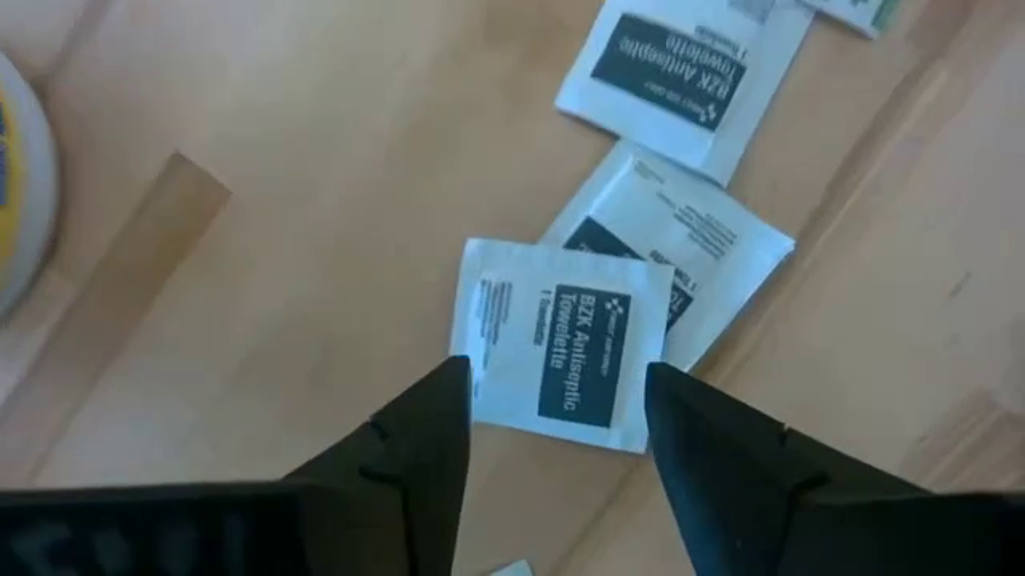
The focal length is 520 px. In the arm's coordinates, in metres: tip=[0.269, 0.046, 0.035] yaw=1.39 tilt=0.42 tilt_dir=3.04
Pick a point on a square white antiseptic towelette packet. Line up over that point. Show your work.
Square white antiseptic towelette packet: at (561, 309)
Spot straight below the gripper: (558, 369)
Error right in the picture ≈ 0.001 m
Error up in the picture ≈ 0.016 m
Picture right, in the arm's axes = (cos(yaw), sin(yaw)) = (cos(1.39), sin(1.39)) = (0.180, 0.984)
Picture up, in the arm's axes = (-sin(yaw), cos(yaw)) = (-0.984, 0.180)
Move = error right × picture right + error up × picture up = 0.001 × (0.180, 0.984) + 0.016 × (-0.984, 0.180) = (-0.016, 0.004) m
New position = tip + move = (0.269, 0.046) + (-0.016, 0.004) = (0.253, 0.050) m
Length of the move = √((-0.016)² + 0.004²) = 0.016 m
Already lined up (within 0.02 m)? 0.016 < 0.02, so yes
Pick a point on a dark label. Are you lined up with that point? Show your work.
Dark label: at (657, 63)
Spot straight below the gripper: (558, 369)
Error right in the picture ≈ 0.028 m
Error up in the picture ≈ 0.084 m
Picture right, in the arm's axes = (cos(yaw), sin(yaw)) = (cos(1.39), sin(1.39)) = (0.180, 0.984)
Picture up, in the arm's axes = (-sin(yaw), cos(yaw)) = (-0.984, 0.180)
Move = error right × picture right + error up × picture up = 0.028 × (0.180, 0.984) + 0.084 × (-0.984, 0.180) = (-0.078, 0.043) m
New position = tip + move = (0.269, 0.046) + (-0.078, 0.043) = (0.191, 0.089) m
Length of the move = √((-0.078)² + 0.043²) = 0.089 m
Lined up (within 0.02 m)? 0.089 ≥ 0.02, so no
